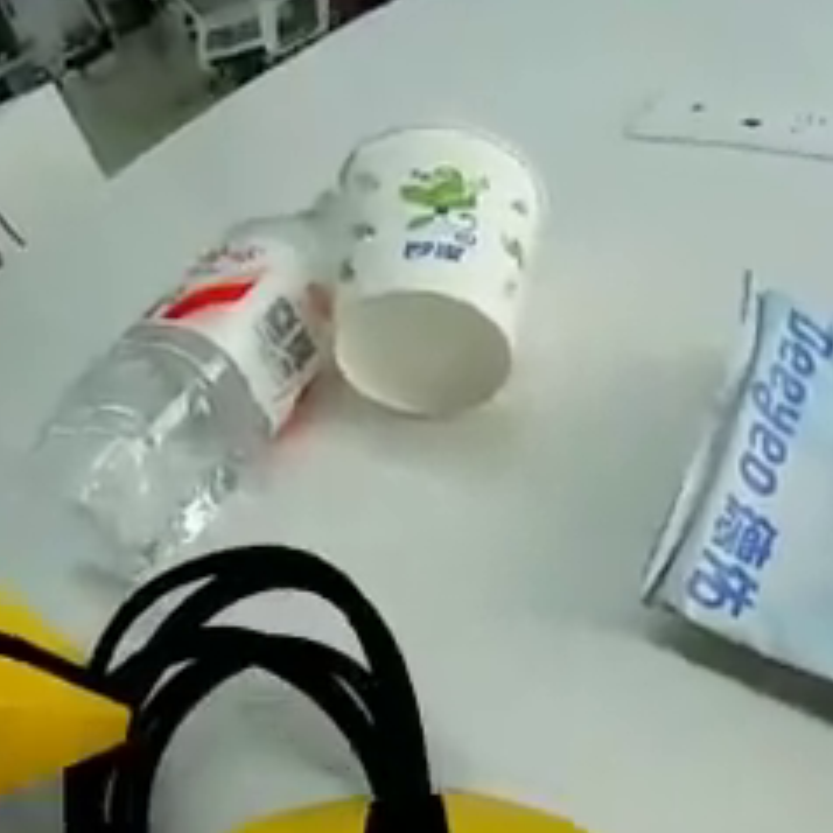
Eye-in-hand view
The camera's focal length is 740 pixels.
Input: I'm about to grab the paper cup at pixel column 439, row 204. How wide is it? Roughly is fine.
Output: 0.06 metres
